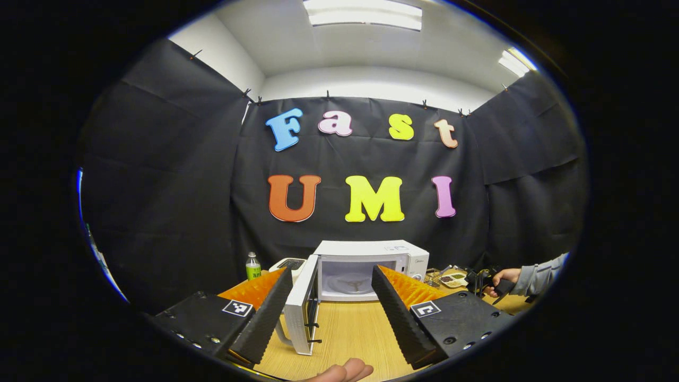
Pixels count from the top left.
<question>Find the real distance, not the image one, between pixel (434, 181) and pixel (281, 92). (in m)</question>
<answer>The real-world distance between pixel (434, 181) and pixel (281, 92) is approximately 1.783m.</answer>
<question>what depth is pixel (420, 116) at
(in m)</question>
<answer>From where the picture was taken, pixel (420, 116) is about 1.040m away.</answer>
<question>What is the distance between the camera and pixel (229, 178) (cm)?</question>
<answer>The z-distance from the camera to pixel (229, 178) is 81.0cm.</answer>
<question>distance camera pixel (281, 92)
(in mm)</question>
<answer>Looking through the camera, pixel (281, 92) is about 1490mm away.</answer>
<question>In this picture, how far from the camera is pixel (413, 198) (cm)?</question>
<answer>Pixel (413, 198) is at a depth of 89.1cm.</answer>
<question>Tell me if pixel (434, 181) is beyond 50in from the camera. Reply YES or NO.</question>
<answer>NO</answer>
